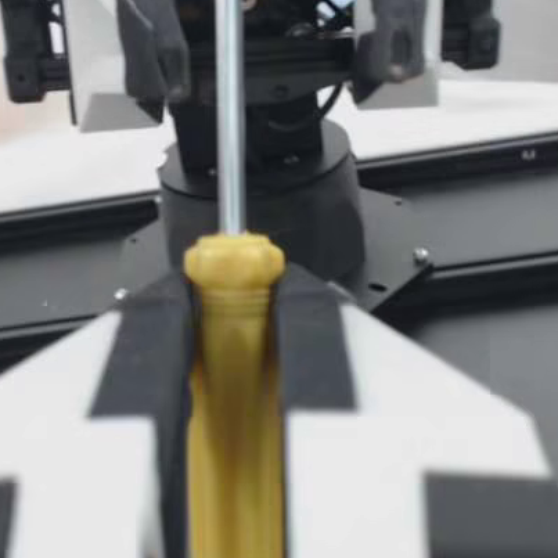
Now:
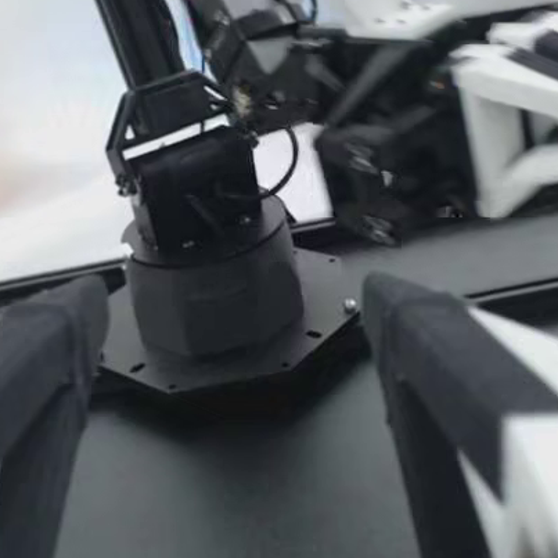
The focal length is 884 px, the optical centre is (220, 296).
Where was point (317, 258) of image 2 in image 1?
[382, 199]
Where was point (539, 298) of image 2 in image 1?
out of view
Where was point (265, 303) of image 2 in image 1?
[322, 249]
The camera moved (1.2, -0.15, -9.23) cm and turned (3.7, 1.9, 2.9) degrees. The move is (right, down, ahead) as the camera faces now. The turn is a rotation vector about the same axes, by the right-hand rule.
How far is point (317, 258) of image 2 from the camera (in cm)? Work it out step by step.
In image 1: (382, 199)
Lens distortion: small
With the camera's turn undone = (382, 199) rotated by (-3.7, -1.9, -2.9) degrees = (347, 250)
Parallax in x = 347 - 317 = 30 px
Pixels from centre = 347 - 220 = 127 px
Depth = (focal length * move right - pixels from centre * move ahead) / parallax = (884 * 1.2 - 127 * (-9.23)) / 30 = (1060.8 - (-1172.21)) / 30 = 2233.01 / 30 = 74.4 cm
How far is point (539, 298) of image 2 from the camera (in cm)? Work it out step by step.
In image 1: out of view, so can't triangulate
Estimated depth ~ 66.8 cm
